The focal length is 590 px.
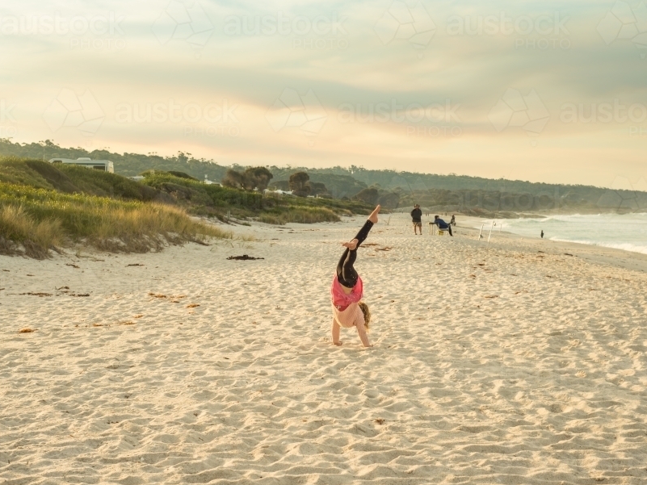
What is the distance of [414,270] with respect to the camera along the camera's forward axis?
17.1 metres

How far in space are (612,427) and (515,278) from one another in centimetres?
1047

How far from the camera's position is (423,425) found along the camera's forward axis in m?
5.45

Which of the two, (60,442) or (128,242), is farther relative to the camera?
(128,242)

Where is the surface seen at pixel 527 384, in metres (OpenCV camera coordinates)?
(2.34, 1.63, 6.63)

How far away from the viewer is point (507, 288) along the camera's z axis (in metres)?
13.7

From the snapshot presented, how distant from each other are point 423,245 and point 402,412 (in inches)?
800

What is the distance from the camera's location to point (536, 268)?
1843 cm

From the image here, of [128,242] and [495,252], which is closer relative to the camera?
[128,242]

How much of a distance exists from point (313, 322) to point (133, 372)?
144 inches

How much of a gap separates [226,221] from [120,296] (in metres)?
27.0

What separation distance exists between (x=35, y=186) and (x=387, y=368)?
30209mm

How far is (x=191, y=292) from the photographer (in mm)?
13132

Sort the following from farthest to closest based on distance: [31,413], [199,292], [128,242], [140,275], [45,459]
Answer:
1. [128,242]
2. [140,275]
3. [199,292]
4. [31,413]
5. [45,459]

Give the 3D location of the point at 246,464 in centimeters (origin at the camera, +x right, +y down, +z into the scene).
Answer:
(-59, 173, 463)

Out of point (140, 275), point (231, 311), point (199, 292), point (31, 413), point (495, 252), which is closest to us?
point (31, 413)

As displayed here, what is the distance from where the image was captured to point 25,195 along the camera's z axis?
22281 millimetres

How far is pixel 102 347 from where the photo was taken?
26.9 ft

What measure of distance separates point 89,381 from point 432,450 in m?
3.91

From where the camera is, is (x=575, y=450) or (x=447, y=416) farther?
(x=447, y=416)

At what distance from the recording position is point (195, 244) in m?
22.6

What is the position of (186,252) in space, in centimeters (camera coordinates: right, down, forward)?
(-476, 37, 2080)

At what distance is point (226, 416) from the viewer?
570 centimetres
